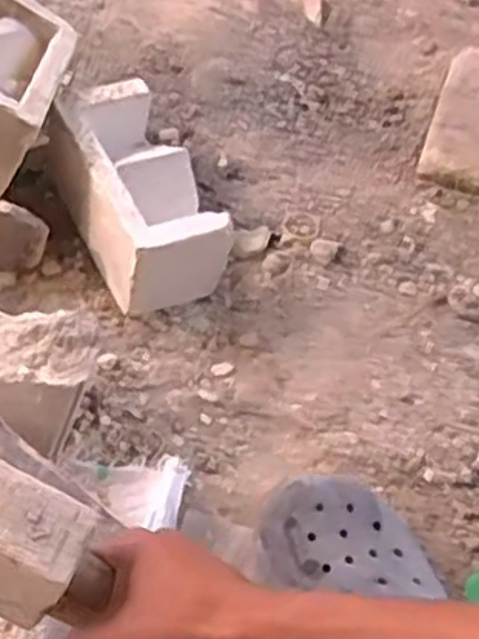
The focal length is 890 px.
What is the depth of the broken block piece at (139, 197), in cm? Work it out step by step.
Opposite edges: (68, 87), (184, 306)
Real span ≈ 23.7 cm
Apparent span = √((184 − 68)² + (306 − 87)²) = 248 px
Distance = focal length × real span ÷ apparent span = 890 × 23.7 ÷ 248 = 85.1 cm
